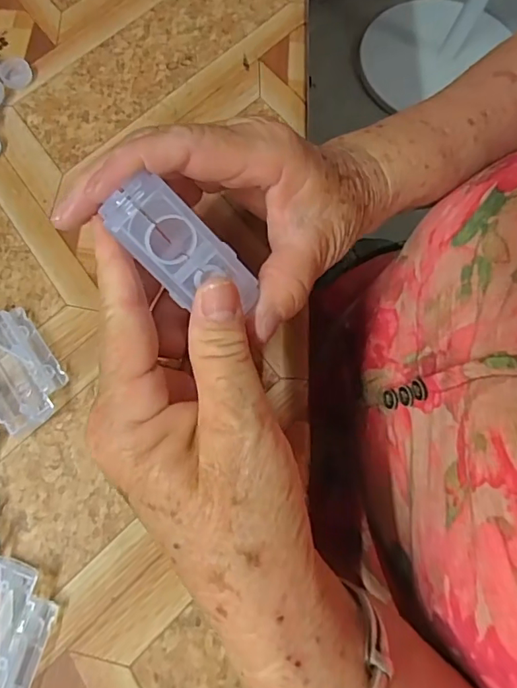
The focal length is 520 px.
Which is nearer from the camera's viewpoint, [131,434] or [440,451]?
[131,434]

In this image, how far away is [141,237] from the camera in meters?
0.186

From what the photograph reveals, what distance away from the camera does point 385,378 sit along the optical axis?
319 millimetres

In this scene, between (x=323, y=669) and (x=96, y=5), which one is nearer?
(x=323, y=669)

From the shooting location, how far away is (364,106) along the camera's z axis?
1.365m

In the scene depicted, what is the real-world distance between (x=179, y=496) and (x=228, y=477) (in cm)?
1.7

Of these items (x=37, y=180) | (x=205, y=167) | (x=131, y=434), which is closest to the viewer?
(x=131, y=434)

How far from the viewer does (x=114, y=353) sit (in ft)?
0.602

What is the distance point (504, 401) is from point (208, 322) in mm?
117

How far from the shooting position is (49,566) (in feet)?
0.832

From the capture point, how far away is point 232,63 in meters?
0.328

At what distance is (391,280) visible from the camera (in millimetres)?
336

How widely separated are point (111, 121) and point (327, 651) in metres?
0.294

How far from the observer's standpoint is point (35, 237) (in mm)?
287

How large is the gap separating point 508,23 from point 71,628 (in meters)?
1.713

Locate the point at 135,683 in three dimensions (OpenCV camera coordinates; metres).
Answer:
(-0.056, 0.146, 0.249)

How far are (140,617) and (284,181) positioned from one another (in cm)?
20.6

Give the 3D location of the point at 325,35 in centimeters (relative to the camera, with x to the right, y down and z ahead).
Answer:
(20.5, -94.4, 148.8)

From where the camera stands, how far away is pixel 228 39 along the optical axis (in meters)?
0.333

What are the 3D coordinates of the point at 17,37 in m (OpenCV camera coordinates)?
(-0.172, -0.219, 0.322)

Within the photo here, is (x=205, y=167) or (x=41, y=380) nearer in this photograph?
(x=205, y=167)

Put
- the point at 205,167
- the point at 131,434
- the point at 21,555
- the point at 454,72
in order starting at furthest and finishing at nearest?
the point at 454,72 → the point at 21,555 → the point at 205,167 → the point at 131,434

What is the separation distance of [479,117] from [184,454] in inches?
9.73
